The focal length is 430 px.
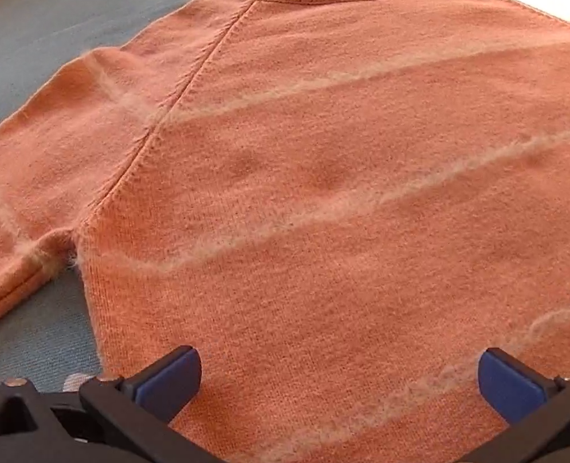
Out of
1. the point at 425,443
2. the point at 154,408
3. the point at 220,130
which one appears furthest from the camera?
the point at 220,130

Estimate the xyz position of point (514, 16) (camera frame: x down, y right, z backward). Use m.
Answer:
(-0.185, 0.185, -0.287)

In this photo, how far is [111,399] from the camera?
85 mm

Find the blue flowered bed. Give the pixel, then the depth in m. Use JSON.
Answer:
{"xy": [2, 53], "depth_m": 0.320}

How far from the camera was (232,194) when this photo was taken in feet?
0.664

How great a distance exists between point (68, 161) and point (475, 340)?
22.8cm

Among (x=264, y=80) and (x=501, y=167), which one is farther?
(x=264, y=80)

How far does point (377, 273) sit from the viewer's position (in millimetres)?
174

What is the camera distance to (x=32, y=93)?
0.272 m

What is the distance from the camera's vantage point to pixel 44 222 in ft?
0.655

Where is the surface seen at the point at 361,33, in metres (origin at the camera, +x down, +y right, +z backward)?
(-0.137, 0.049, -0.268)

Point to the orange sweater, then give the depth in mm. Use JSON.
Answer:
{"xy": [403, 185], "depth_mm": 198}

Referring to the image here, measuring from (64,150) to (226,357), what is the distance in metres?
0.160

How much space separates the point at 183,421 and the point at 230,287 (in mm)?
59

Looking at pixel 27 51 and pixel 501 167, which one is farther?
pixel 27 51

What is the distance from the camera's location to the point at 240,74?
0.250 metres

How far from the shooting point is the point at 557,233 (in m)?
0.175

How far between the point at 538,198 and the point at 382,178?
0.081 m

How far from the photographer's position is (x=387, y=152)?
8.25 inches
